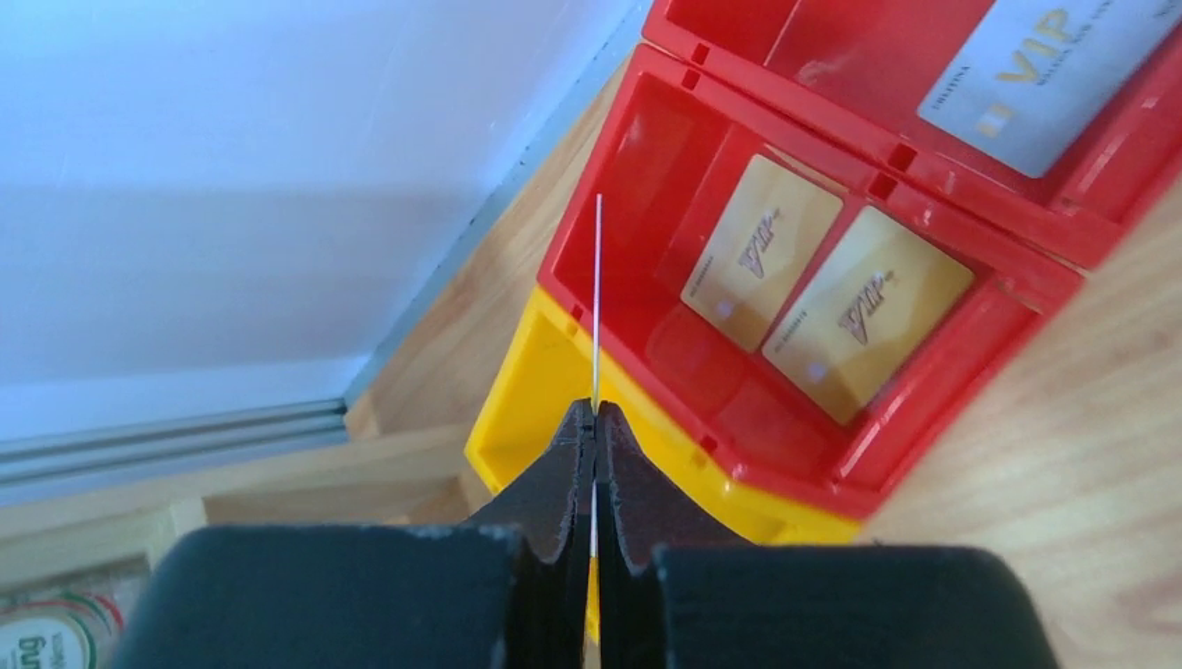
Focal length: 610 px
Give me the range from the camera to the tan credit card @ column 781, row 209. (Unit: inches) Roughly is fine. 11 inches.
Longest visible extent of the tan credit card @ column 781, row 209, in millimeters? 85 millimeters.
